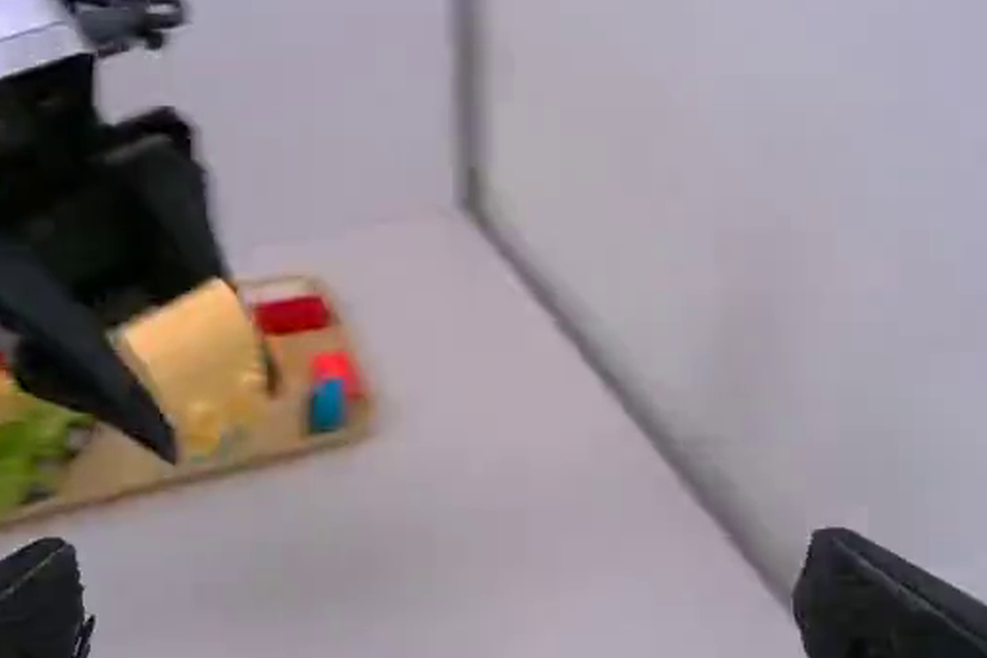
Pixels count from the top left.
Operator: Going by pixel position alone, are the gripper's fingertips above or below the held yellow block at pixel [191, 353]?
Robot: below
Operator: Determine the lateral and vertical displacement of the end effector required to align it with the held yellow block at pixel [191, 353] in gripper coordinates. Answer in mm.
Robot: left by 72 mm / down by 36 mm
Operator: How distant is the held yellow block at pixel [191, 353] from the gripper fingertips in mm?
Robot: 143 mm
